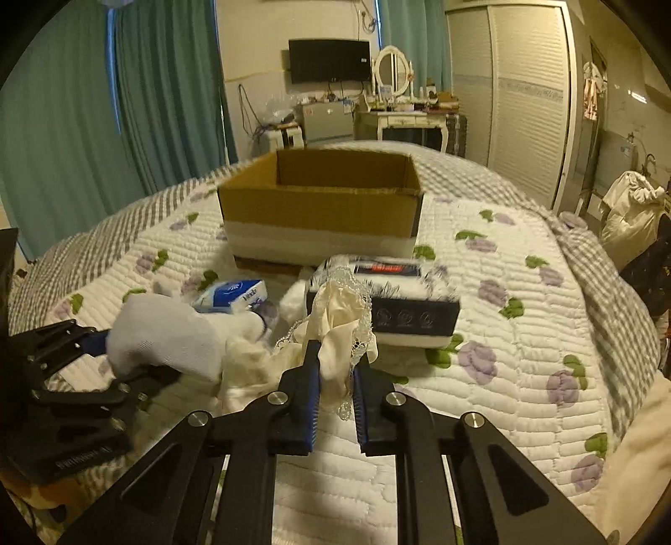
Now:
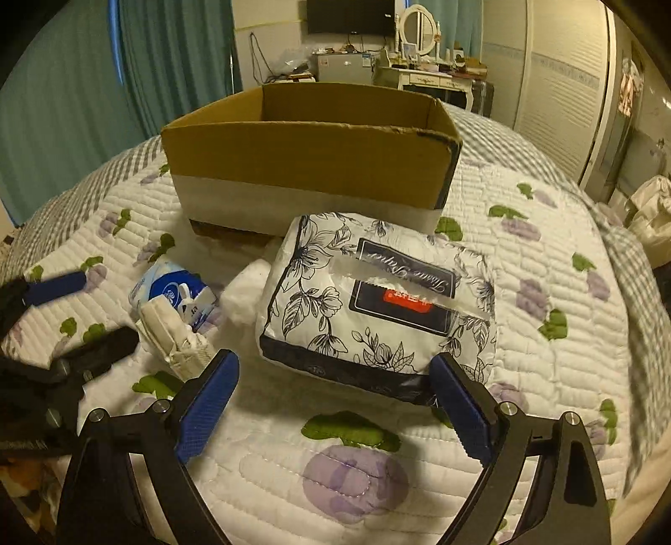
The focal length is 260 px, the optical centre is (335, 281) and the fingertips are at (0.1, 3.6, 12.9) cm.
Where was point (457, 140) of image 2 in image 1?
[420, 193]
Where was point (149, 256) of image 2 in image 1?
[196, 287]
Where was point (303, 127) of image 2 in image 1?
[320, 193]
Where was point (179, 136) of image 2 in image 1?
[231, 195]
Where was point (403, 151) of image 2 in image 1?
[387, 204]
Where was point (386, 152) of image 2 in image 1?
[375, 205]
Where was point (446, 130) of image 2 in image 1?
[414, 185]
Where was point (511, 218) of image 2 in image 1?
[472, 238]
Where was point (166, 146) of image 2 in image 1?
[221, 201]
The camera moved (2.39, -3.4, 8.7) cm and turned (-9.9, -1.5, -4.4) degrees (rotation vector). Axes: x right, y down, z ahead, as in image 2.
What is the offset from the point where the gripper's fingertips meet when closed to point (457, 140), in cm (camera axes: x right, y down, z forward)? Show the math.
In image 1: (420, 193)
Lens distortion: too large to triangulate
Depth by eye ≈ 11.9 cm
Right of the camera ≈ 6.9 cm
Down from the camera ≈ -8.0 cm
From the fingertips = (right, down, depth) - fingertips = (6.9, -8.0, 11.9) - (0.1, 3.6, 12.9) = (6.8, -11.6, -1.0) cm
Would the fingertips close on that exact spot? no
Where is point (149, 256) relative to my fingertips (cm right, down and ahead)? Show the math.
In image 1: (196, 287)
Lens distortion: too large to triangulate
Depth by eye ≈ 22.9 cm
Right of the camera ≈ -20.2 cm
Down from the camera ≈ -2.7 cm
From the fingertips = (right, down, depth) - fingertips = (-20.2, -2.7, 22.9) - (0.1, 3.6, 12.9) = (-20.3, -6.3, 10.0) cm
Would the fingertips close on that exact spot? no
